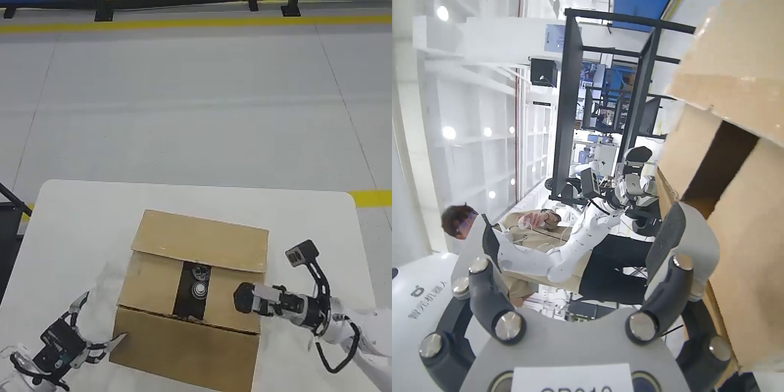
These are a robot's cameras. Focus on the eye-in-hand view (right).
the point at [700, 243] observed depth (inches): 3.2
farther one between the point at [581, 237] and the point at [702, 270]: point at [581, 237]
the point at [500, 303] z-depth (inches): 2.6
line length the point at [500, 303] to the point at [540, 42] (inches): 168.4
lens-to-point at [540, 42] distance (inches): 124.9
